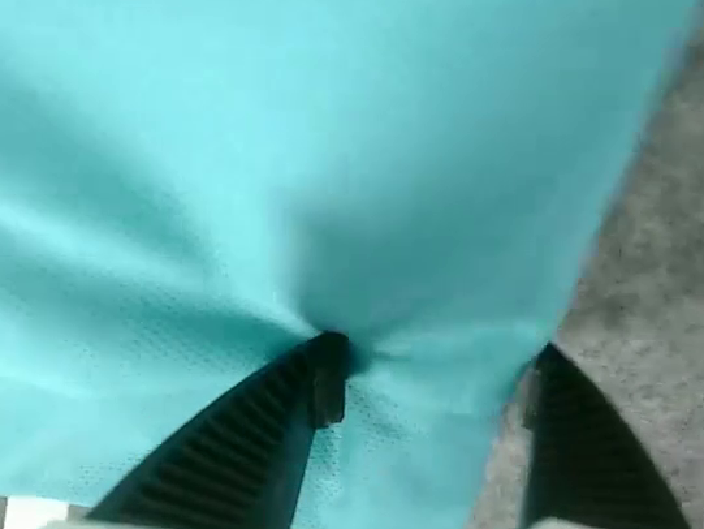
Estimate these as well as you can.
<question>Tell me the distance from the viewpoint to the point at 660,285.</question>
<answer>11.5 cm</answer>
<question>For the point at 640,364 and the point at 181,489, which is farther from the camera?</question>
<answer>the point at 640,364</answer>
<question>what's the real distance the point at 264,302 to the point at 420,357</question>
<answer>3.7 cm</answer>
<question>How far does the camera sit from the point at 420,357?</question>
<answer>13.0 cm</answer>
